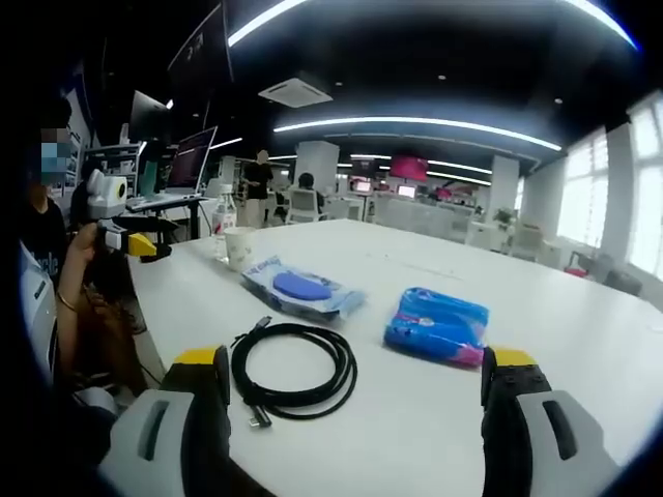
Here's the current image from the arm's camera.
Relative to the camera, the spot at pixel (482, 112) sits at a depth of 104.4 in.
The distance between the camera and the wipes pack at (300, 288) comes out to 13.9 in.
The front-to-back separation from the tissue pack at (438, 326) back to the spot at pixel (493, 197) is 172.6 in.
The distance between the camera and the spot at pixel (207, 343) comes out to 8.2 in.
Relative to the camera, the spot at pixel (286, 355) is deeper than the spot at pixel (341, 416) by 2.7 in.
